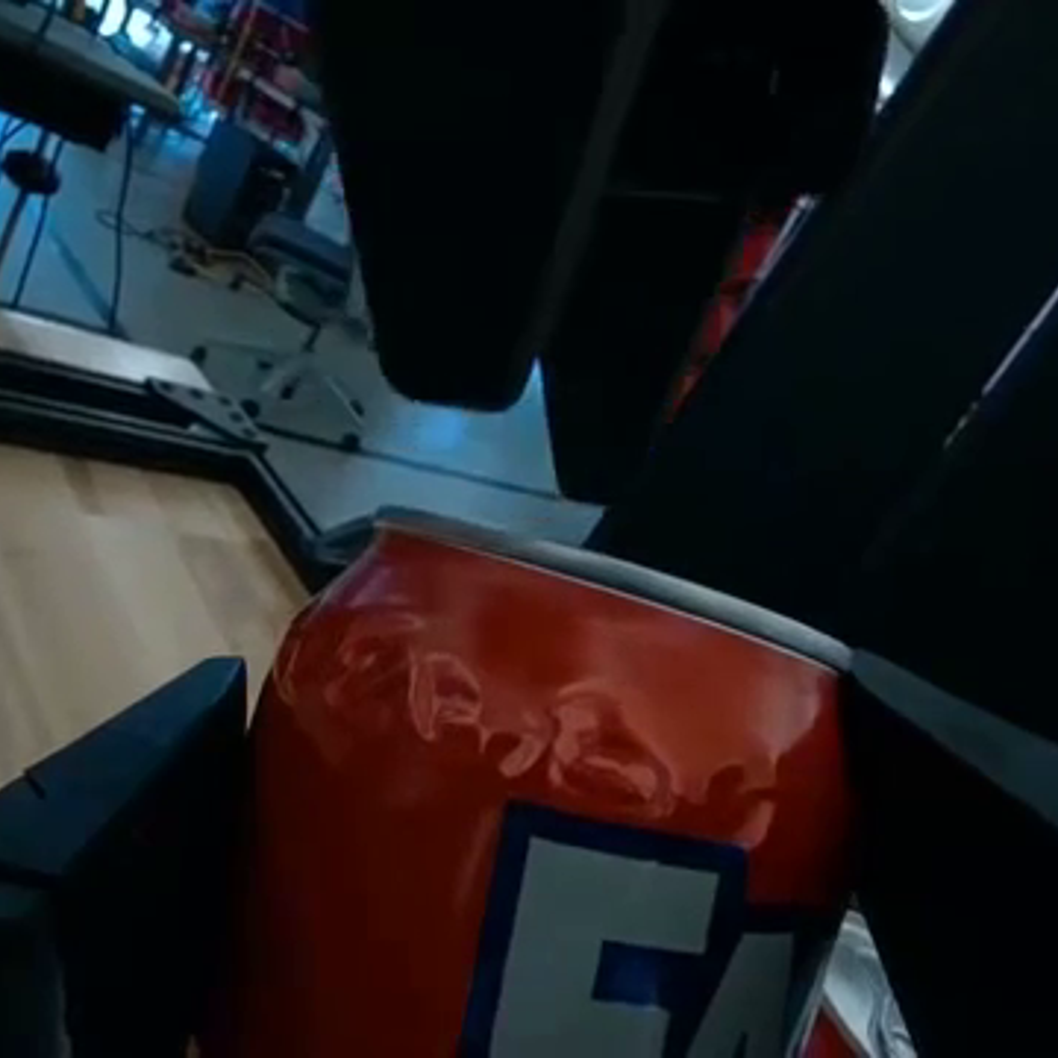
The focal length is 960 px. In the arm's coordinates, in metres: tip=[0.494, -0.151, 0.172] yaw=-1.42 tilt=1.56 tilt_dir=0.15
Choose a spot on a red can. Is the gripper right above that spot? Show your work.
Red can: at (542, 880)
Where the gripper would land: below the image
Offset right in the image ≈ -0.002 m
Offset up in the image ≈ -0.033 m, ignoring height (the point only appears above the landing spot because of the viewpoint)
Image right, in the arm's axes = (cos(yaw), sin(yaw)) = (cos(-1.42), sin(-1.42)) = (0.150, -0.989)
Image up, in the arm's axes = (-sin(yaw), cos(yaw)) = (0.989, 0.150)
Move = offset right * image right + offset up * image up = -0.002 * (0.150, -0.989) + (-0.033) * (0.989, 0.150) = (-0.033, -0.003) m
New position = tip + move = (0.494, -0.151) + (-0.033, -0.003) = (0.461, -0.154) m
Length of the move = sqrt((-0.033)^2 + (-0.003)^2) = 0.033 m
Lined up (within 0.02 m)? 0.033 >= 0.02, so no
